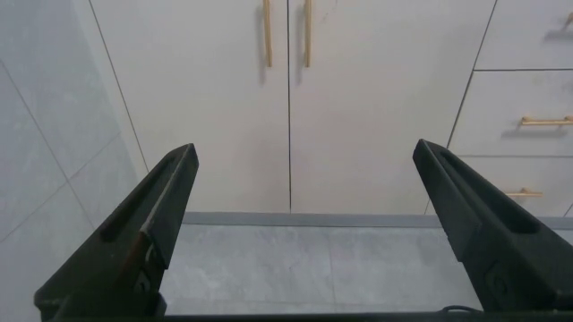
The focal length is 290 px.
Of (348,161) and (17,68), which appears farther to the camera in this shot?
(348,161)

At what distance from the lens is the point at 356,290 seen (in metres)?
0.82

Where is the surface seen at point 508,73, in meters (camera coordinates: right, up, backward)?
(0.502, 0.206, -0.646)

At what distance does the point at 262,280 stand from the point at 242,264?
8.6 centimetres

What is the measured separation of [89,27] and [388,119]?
69.1 cm

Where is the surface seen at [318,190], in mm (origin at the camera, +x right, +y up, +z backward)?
(99, -74, -859)

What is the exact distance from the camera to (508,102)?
2.247 ft

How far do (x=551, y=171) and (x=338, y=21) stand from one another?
29.47 inches

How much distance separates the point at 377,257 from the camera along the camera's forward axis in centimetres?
90.2

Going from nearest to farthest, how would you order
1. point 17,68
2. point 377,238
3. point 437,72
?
1. point 17,68
2. point 437,72
3. point 377,238

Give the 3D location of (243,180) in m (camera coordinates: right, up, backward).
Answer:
(-0.118, -0.042, -0.838)

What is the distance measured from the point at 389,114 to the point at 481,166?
0.33 m

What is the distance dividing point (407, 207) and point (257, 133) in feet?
1.69

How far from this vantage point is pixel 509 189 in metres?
0.85

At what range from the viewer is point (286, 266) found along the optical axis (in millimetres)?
887

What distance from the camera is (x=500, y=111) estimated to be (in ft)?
2.29

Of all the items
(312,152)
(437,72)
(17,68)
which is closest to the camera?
(17,68)

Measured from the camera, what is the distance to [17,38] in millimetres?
476

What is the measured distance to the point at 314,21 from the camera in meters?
0.59

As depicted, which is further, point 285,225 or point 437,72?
point 285,225

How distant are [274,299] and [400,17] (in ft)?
2.46

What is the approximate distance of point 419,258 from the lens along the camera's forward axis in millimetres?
891

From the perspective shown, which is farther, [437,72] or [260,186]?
[260,186]
